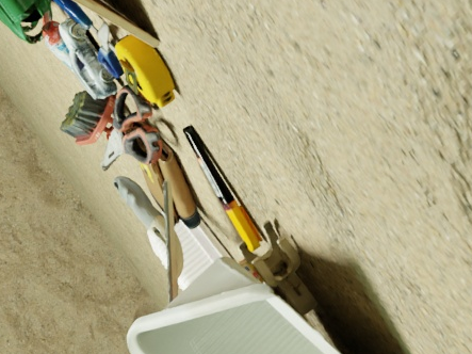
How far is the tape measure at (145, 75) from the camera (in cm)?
78.8
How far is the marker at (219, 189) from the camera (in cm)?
84.2
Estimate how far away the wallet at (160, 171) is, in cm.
104.4
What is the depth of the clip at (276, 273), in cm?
79.6
